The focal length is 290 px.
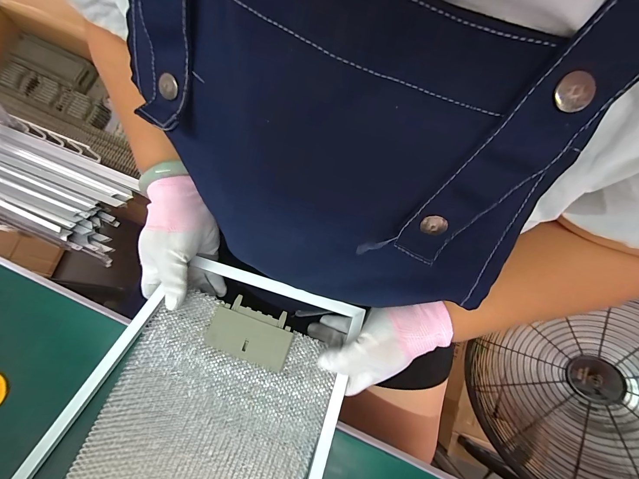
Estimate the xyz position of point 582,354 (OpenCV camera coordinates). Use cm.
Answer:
(50.8, 22.3, 55.7)

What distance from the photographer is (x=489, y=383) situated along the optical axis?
25.36 inches

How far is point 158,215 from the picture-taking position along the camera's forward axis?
28.8cm

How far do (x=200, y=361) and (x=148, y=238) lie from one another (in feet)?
0.45

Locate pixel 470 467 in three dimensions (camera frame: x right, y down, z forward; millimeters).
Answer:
(403, 609, 771)

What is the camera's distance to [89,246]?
0.50m

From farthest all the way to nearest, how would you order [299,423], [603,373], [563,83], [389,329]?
[603,373], [299,423], [389,329], [563,83]

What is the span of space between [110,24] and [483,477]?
109.6cm

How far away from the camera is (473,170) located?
13.6cm

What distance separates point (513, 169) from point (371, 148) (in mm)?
67

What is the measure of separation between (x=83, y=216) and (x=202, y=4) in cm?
50.2

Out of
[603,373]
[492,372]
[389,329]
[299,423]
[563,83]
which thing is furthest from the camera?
[492,372]

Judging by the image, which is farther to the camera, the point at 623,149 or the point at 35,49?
the point at 35,49

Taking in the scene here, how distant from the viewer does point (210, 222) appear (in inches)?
12.18

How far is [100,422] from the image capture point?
27.4 centimetres

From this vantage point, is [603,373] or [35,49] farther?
[35,49]

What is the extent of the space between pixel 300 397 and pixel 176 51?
0.977 feet

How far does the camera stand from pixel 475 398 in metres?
0.68

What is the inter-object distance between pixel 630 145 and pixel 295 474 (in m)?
0.33

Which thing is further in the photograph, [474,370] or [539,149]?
[474,370]

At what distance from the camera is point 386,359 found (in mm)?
257

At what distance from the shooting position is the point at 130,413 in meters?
0.28

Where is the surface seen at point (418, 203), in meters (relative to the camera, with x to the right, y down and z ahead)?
(0.054, -0.019, 0.157)
